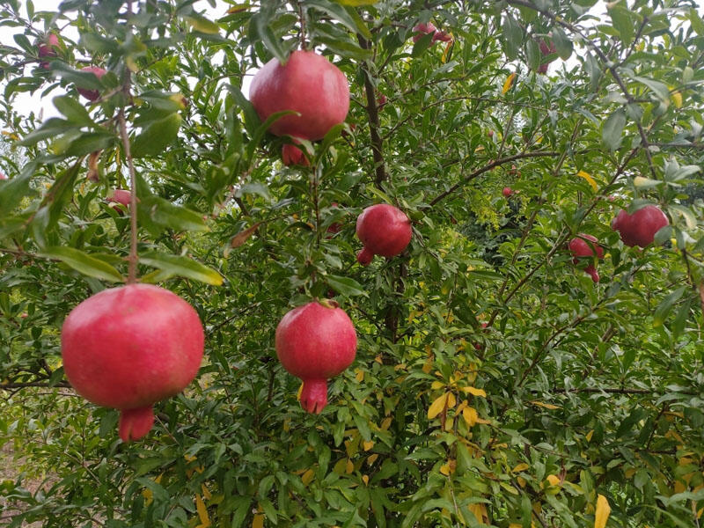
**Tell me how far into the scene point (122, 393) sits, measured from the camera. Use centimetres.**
37.0 centimetres

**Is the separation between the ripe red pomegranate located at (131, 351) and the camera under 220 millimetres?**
no

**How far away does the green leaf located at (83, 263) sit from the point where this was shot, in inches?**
15.0 inches

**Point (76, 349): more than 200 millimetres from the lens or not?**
yes

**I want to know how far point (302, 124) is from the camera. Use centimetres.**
45.8 centimetres

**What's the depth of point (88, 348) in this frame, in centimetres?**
36.1 centimetres

